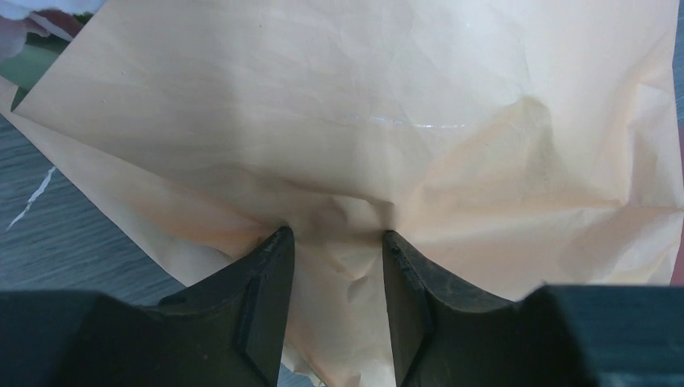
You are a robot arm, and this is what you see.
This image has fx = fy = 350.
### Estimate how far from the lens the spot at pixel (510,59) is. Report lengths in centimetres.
16.5 cm

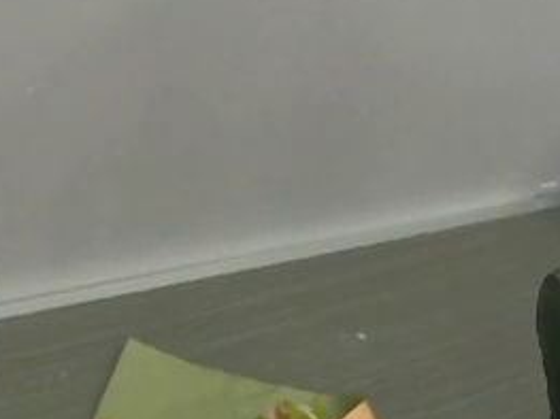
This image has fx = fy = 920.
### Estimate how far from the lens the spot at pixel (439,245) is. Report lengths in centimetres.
102.8 cm

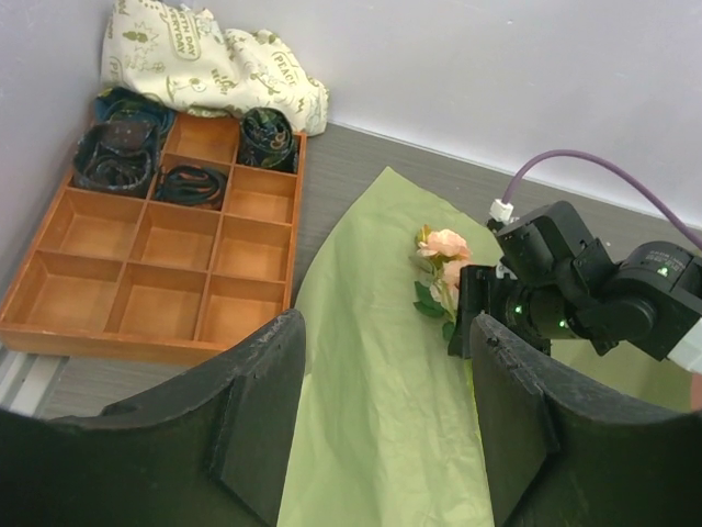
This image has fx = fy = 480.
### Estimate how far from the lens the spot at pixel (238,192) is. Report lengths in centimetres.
65.1 cm

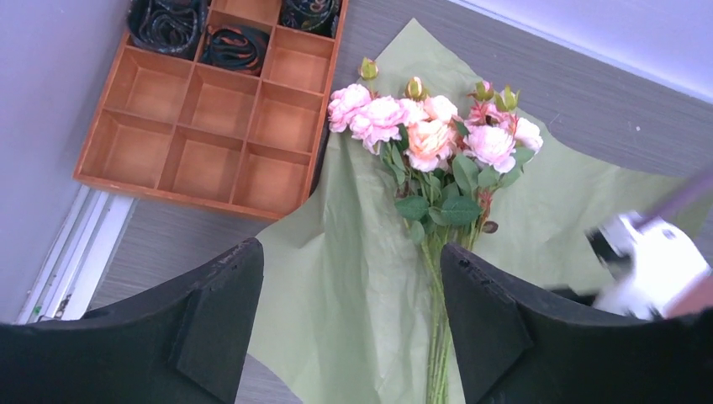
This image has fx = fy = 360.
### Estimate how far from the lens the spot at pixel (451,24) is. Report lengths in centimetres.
59.6 cm

